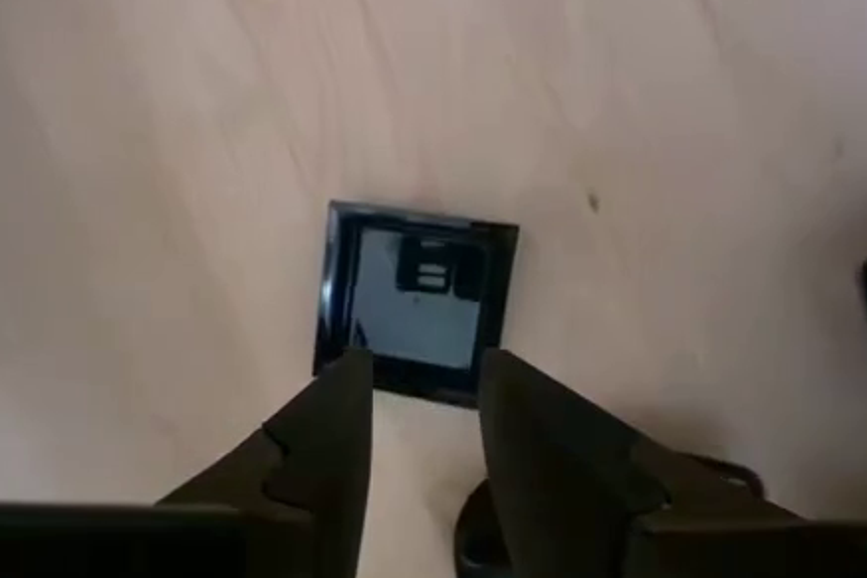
gap between jaw tips and the square plate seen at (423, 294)?
A: 11.1 cm B: 5.4 cm
Answer:
A
